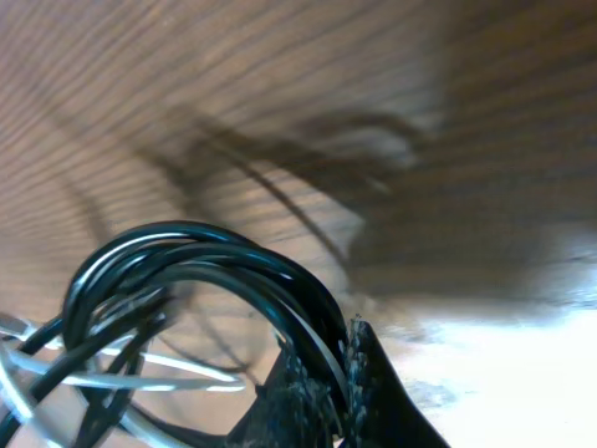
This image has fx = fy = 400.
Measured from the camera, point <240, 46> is 3.6 in away.
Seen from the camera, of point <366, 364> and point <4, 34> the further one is point <4, 34>.
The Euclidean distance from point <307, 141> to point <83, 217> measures 4.8 in.
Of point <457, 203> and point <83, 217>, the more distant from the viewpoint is point <83, 217>.
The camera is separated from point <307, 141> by 3.6 in.
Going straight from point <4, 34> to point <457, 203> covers 6.4 in.
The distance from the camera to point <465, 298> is 3.4 in.
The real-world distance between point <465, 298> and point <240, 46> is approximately 3.0 in.
